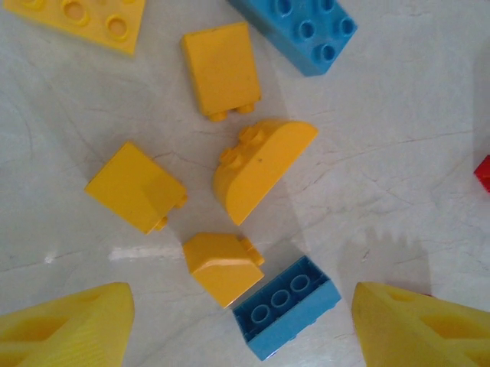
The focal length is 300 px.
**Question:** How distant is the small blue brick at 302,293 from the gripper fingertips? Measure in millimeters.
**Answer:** 109 mm

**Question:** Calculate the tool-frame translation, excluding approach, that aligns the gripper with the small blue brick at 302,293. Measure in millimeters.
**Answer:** right: 38 mm, down: 73 mm

